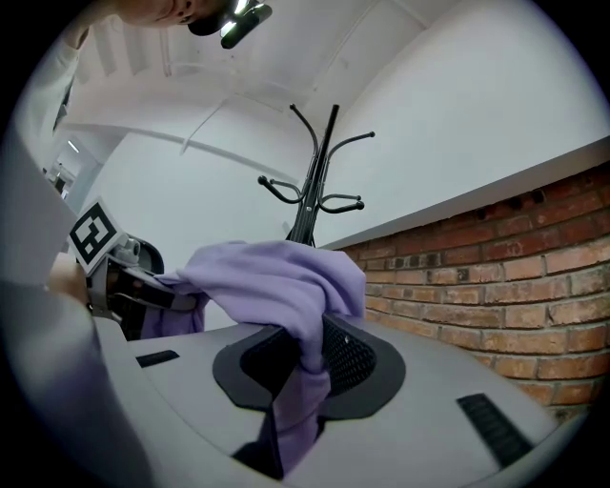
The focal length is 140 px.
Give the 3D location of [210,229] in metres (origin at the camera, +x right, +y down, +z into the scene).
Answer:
(-0.798, -0.106, 1.025)

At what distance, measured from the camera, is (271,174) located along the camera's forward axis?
4.405 feet

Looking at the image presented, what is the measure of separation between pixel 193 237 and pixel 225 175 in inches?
24.76

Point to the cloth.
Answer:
(303, 367)

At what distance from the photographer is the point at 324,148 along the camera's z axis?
28.5 centimetres

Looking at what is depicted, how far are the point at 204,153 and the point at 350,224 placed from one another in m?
1.507

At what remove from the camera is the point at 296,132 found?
4.926 feet

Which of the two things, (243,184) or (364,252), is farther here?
(243,184)

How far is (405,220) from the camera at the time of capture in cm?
41.5

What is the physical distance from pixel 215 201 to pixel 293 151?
3.202 feet

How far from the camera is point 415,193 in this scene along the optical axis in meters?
0.370

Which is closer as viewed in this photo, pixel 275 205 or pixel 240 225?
pixel 240 225

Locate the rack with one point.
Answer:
(319,167)

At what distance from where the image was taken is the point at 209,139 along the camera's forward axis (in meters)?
1.084

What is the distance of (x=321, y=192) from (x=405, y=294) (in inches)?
17.85

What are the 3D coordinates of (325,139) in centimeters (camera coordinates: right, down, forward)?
(3.5, -22.2, 27.0)

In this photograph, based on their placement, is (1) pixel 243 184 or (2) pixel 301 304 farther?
(1) pixel 243 184

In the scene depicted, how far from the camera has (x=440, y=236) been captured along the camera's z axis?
1.236 ft

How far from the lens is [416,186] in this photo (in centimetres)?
36.9
